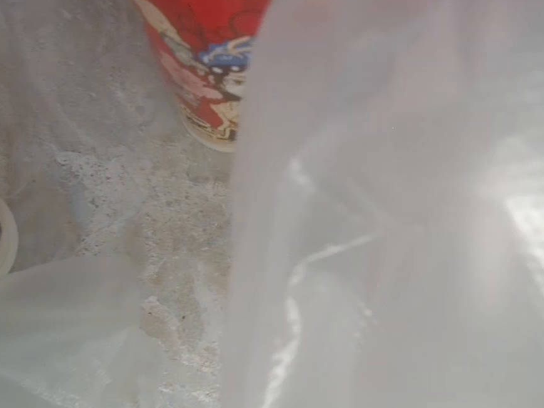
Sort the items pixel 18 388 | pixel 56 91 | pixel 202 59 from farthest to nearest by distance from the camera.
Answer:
pixel 56 91 → pixel 18 388 → pixel 202 59

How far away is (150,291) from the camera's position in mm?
237

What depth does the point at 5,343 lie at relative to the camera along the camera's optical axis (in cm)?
22.4

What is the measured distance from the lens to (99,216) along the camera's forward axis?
0.794ft

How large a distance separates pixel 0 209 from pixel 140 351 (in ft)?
0.308

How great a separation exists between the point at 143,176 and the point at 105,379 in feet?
0.346

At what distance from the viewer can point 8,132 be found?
24.5 cm

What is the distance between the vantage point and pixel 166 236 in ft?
0.800

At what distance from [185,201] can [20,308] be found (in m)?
0.098

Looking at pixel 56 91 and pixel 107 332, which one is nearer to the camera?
pixel 107 332

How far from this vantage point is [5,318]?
0.743 feet

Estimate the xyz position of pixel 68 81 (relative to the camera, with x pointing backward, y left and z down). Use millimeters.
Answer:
(-253, 107, -59)

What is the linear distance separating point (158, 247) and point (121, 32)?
0.114 m

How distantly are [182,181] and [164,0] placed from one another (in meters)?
0.134

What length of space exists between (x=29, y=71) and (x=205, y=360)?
17.2 centimetres

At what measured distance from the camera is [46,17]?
257 millimetres

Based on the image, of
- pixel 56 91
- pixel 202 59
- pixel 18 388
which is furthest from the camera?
pixel 56 91

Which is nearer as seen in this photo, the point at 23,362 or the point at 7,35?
the point at 23,362

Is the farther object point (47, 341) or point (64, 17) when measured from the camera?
point (64, 17)

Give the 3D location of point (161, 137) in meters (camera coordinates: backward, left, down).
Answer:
(-0.253, 0.060, -0.032)

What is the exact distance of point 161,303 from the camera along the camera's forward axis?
237mm

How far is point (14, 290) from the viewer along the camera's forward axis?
22.9 centimetres

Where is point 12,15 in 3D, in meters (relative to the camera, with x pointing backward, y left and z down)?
(-0.256, 0.134, -0.089)
